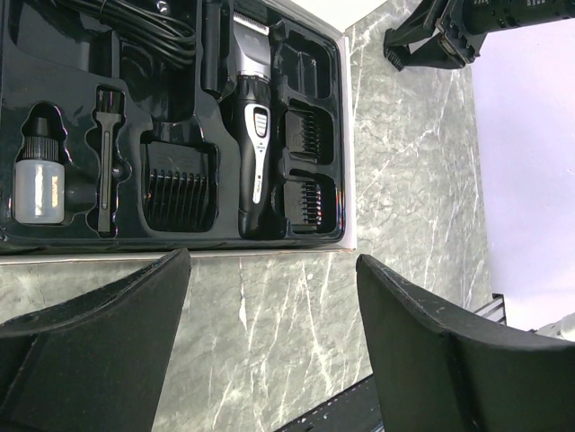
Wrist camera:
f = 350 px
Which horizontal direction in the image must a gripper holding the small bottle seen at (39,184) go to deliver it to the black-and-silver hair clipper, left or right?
Right
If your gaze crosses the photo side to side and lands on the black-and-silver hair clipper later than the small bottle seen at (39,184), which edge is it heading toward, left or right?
Right
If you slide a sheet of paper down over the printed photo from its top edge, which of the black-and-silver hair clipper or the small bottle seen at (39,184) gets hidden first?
The black-and-silver hair clipper
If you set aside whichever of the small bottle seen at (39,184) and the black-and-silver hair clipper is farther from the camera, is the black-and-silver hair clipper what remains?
No
